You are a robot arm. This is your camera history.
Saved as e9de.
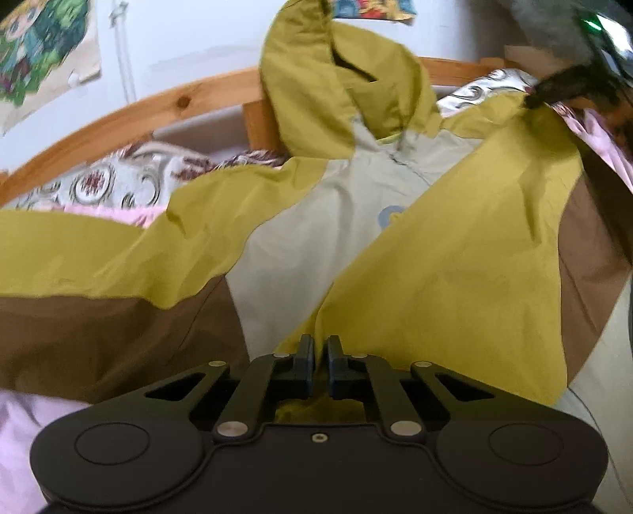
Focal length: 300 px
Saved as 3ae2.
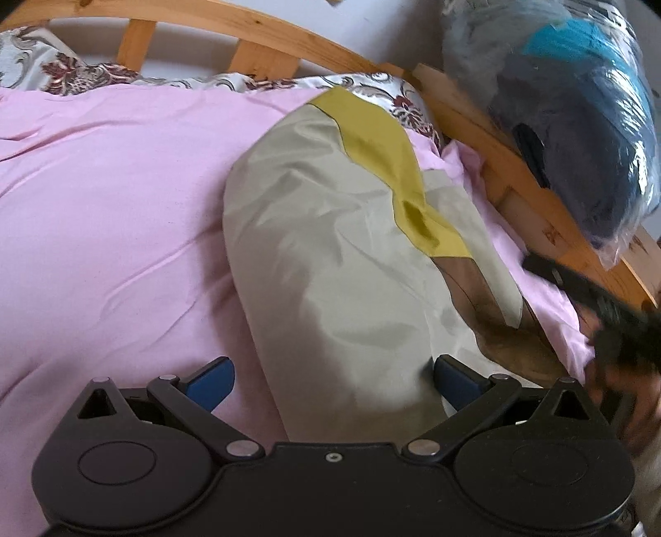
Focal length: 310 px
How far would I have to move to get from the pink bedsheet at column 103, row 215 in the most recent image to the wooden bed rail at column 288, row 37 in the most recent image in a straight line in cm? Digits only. 43.1
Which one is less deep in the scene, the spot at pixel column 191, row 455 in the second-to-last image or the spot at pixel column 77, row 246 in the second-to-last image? spot at pixel column 191, row 455 in the second-to-last image
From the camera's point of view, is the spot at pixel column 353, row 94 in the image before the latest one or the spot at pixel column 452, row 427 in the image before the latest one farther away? spot at pixel column 353, row 94 in the image before the latest one
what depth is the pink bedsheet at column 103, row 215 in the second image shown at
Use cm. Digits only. 17.1
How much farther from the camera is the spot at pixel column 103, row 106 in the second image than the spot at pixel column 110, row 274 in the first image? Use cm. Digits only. 3.2
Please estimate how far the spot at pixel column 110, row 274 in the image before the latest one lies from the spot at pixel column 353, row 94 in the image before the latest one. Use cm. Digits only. 32.3
